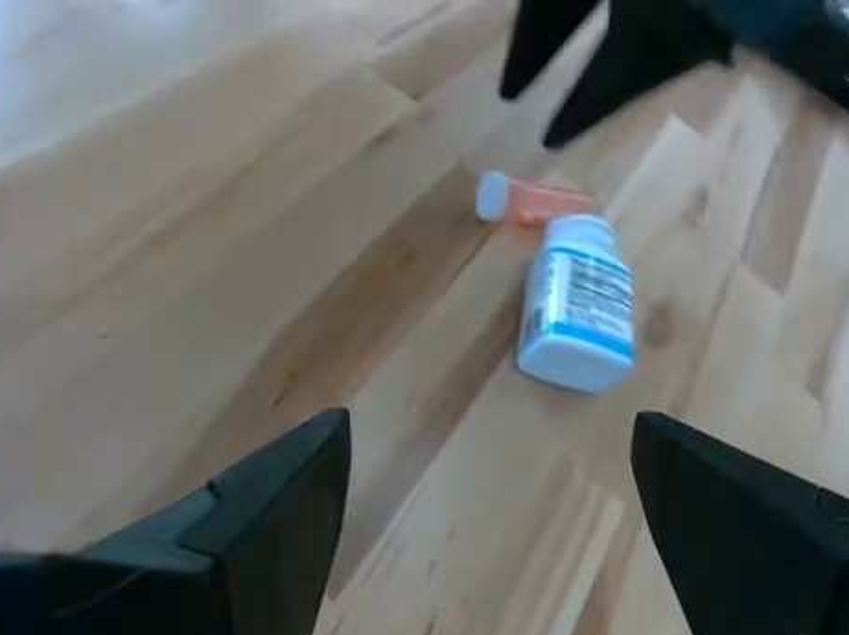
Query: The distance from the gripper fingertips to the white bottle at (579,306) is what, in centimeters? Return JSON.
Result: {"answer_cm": 17.7}
